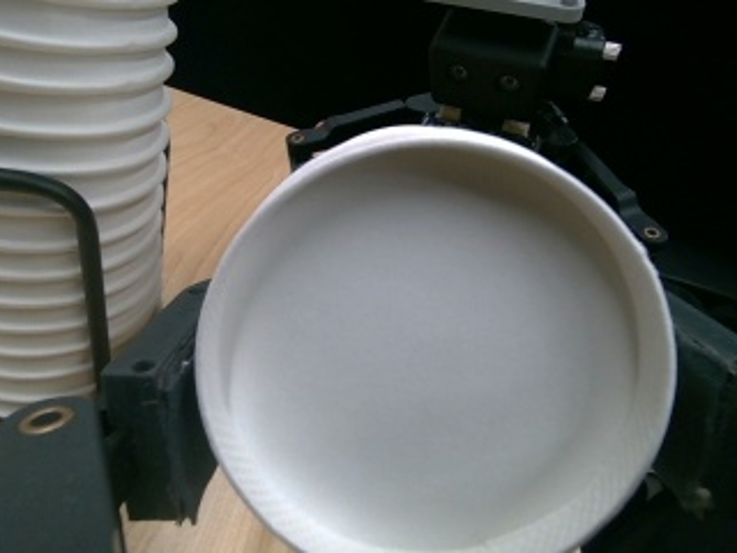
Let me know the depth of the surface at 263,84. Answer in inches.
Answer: 25.7 in
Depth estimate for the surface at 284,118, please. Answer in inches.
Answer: 26.4 in
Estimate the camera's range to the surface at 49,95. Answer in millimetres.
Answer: 140 mm
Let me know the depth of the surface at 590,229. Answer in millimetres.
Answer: 66 mm
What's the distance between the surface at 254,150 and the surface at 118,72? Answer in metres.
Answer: 0.362 m
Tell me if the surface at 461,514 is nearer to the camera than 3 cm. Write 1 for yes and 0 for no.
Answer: 0
